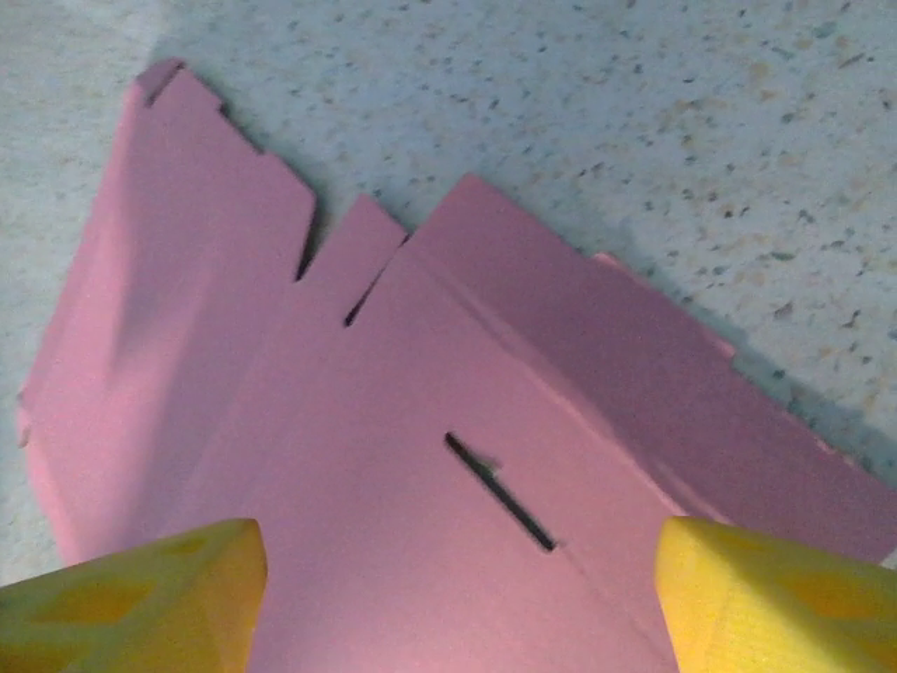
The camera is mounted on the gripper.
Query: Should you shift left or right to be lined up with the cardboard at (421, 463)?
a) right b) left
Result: b) left
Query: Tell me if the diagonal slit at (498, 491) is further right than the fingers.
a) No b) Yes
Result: b) Yes
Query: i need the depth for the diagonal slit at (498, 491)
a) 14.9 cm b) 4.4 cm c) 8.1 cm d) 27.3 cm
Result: a) 14.9 cm
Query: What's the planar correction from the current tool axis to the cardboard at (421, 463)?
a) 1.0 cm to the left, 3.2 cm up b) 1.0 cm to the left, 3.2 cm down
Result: b) 1.0 cm to the left, 3.2 cm down
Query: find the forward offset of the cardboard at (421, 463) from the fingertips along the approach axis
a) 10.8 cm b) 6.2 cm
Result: b) 6.2 cm
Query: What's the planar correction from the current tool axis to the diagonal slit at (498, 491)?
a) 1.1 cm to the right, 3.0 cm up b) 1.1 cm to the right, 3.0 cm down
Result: b) 1.1 cm to the right, 3.0 cm down
